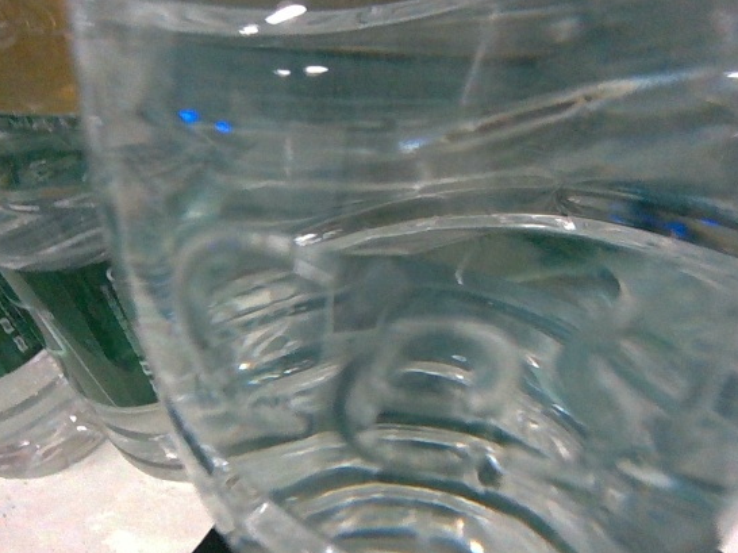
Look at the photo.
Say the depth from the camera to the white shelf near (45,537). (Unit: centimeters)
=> 18.8 cm
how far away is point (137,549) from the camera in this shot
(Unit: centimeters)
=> 18.3 cm
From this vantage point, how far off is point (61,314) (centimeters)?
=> 12.6 cm
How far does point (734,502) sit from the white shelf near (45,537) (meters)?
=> 0.236 m
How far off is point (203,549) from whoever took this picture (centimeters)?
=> 8.0 cm
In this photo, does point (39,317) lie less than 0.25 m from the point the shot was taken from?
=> yes
